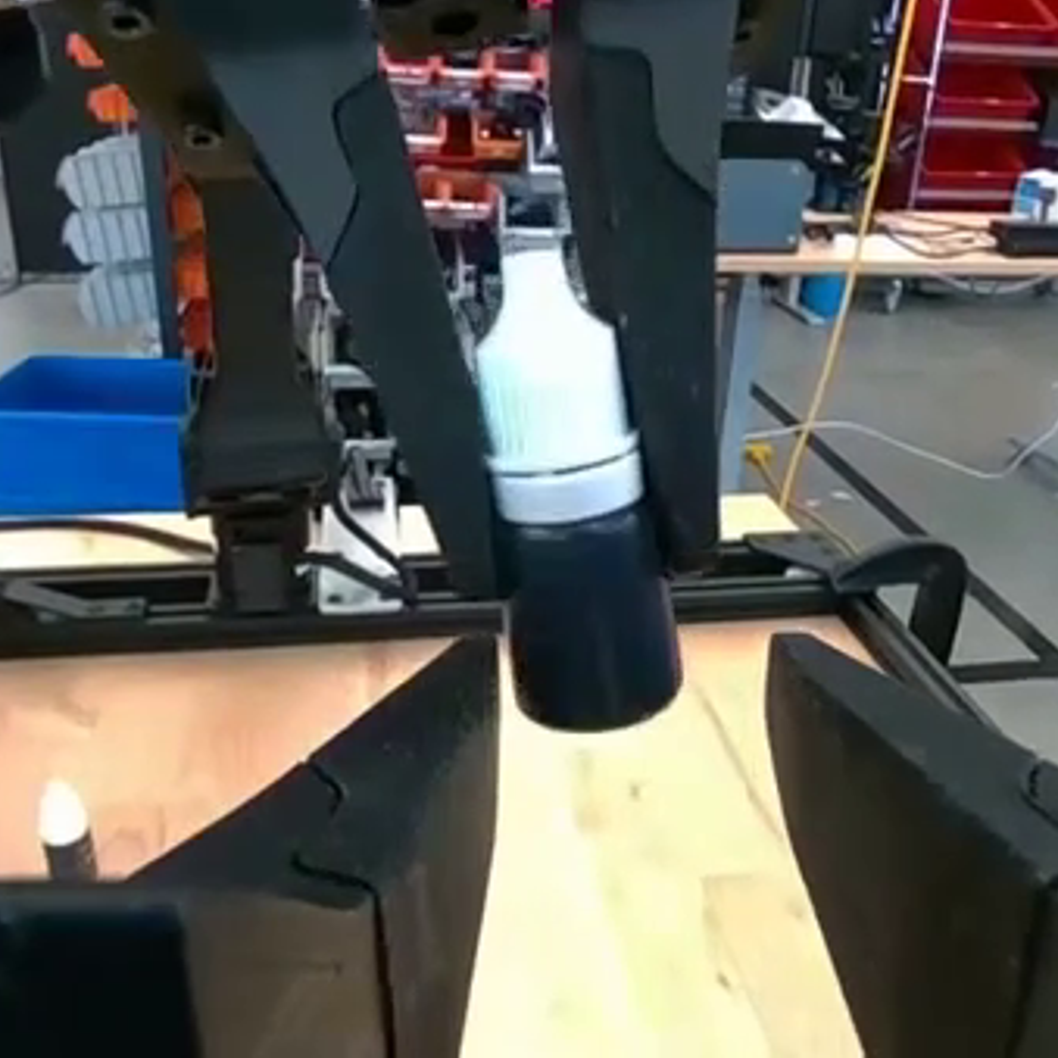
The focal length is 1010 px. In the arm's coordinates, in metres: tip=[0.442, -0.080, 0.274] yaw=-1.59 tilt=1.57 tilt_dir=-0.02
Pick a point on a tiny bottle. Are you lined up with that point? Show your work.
Tiny bottle: pixel (575, 497)
Going straight down, the gripper lands at: (629, 671)
Offset right in the picture ≈ -0.007 m
Offset up in the picture ≈ -0.003 m
Picture right, in the arm's axes = (cos(yaw), sin(yaw)) = (cos(-1.59), sin(-1.59)) = (-0.019, -1.000)
Picture up, in the arm's axes = (-sin(yaw), cos(yaw)) = (1.000, -0.019)
Move = offset right × picture right + offset up × picture up = -0.007 × (-0.019, -1.000) + (-0.003) × (1.000, -0.019) = (-0.003, 0.007) m
Target = tip + move = (0.442, -0.080) + (-0.003, 0.007) = (0.439, -0.073) m
Distance to move = √((-0.003)² + 0.007²) = 0.008 m
Lined up (within 0.02 m)? 0.008 < 0.02, so yes
